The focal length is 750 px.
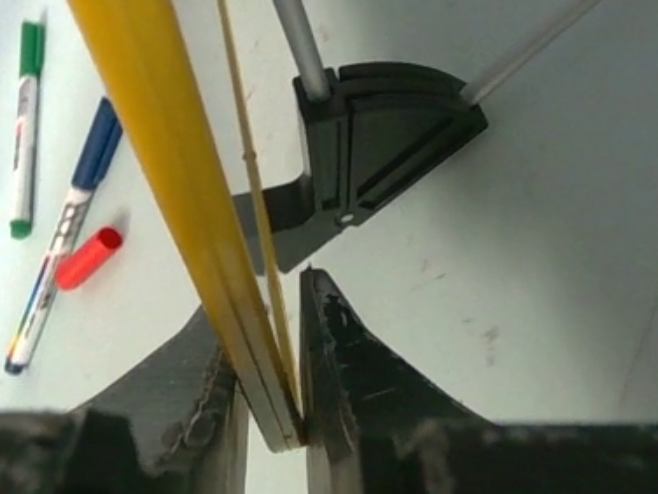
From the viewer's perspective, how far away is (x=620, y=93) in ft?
0.477

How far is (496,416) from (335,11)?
0.125 meters

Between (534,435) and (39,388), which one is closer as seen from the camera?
(534,435)

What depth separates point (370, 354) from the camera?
0.326 feet

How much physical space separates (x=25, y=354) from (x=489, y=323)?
0.266m

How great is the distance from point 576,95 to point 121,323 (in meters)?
0.198

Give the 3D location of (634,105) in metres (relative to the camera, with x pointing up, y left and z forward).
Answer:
(0.027, -0.057, 0.143)

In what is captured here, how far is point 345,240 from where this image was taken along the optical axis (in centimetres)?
19.8

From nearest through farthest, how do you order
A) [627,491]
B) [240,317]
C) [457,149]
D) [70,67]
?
1. [627,491]
2. [240,317]
3. [457,149]
4. [70,67]

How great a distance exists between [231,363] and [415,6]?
128 millimetres

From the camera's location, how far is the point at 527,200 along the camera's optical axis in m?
0.158

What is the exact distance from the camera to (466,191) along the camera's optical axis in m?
0.170

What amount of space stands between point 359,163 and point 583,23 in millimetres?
54

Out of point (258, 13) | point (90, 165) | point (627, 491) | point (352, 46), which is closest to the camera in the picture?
point (627, 491)

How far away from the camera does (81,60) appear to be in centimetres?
37.8

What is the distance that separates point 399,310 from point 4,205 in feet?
1.089

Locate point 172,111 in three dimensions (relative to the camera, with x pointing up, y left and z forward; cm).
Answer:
(1.2, 1.4, 6.6)

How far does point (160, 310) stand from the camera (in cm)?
26.9

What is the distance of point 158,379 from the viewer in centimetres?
8.9

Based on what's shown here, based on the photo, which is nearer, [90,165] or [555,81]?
[555,81]

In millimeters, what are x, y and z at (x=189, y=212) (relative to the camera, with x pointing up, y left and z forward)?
(4, 14, 75)

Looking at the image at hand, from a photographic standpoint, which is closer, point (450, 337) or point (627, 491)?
point (627, 491)

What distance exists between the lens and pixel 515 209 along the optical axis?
16.0cm
